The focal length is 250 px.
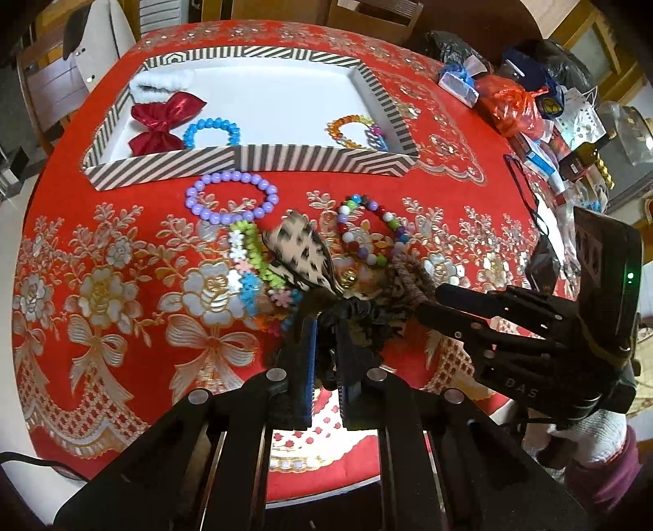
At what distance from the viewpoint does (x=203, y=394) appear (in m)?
0.064

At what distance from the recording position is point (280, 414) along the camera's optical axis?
63 mm

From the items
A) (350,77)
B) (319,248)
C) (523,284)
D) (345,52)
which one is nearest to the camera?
(319,248)

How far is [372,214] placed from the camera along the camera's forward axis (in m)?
0.234

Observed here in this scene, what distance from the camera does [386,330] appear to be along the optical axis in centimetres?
17.1

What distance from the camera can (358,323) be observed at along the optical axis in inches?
6.36

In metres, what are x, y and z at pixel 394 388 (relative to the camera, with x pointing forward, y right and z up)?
(0.069, 0.022, -0.037)

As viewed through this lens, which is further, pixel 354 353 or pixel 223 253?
pixel 223 253

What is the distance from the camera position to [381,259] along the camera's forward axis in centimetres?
21.2

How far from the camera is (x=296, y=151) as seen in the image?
195 millimetres

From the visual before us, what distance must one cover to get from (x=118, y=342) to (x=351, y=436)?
192 millimetres

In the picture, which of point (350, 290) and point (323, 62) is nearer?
point (350, 290)

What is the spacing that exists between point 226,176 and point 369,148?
0.157m

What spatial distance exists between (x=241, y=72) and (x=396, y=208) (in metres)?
0.284

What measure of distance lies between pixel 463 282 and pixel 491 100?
50.4 cm

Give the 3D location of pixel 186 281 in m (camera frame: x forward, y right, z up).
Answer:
(0.168, -0.102, -0.011)

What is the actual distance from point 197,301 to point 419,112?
0.419m

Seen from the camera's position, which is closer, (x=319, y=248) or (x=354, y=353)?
(x=354, y=353)

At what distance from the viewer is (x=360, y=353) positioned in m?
0.086

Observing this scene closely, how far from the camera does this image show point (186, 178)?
19.3 cm

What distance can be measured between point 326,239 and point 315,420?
145mm

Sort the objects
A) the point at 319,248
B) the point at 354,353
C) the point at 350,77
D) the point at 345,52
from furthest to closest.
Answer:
the point at 345,52 → the point at 350,77 → the point at 319,248 → the point at 354,353

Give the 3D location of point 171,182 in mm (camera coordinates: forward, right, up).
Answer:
(188, -138, 77)
